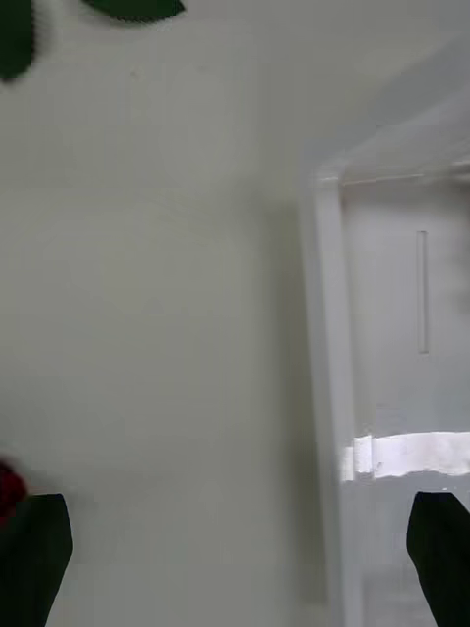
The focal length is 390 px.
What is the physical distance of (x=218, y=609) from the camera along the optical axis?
265mm

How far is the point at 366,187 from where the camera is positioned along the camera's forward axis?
215 millimetres

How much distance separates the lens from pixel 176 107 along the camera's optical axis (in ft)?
0.662

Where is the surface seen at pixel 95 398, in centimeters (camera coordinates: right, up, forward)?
(-8.0, -5.0, 22.8)

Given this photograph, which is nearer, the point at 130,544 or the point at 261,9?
the point at 261,9

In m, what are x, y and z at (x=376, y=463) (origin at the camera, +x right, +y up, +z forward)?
(0.094, -0.095, 0.245)

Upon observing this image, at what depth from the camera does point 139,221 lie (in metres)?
0.211

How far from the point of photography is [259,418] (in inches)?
9.45

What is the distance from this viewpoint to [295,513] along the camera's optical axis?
256mm

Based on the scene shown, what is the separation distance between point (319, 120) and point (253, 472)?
214 mm

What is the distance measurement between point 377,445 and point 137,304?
172mm

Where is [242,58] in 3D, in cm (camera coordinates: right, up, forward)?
(0.6, 13.5, 20.0)

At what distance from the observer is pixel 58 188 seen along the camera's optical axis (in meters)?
0.205

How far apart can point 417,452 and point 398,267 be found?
0.392 feet

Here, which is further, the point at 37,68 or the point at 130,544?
the point at 130,544

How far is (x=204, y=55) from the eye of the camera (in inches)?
7.80

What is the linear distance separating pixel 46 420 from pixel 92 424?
0.027 metres

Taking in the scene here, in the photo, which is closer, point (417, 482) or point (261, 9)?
point (261, 9)

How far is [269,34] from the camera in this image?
19.9cm

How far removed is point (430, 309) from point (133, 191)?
0.184 m

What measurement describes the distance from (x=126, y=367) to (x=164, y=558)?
5.32 inches
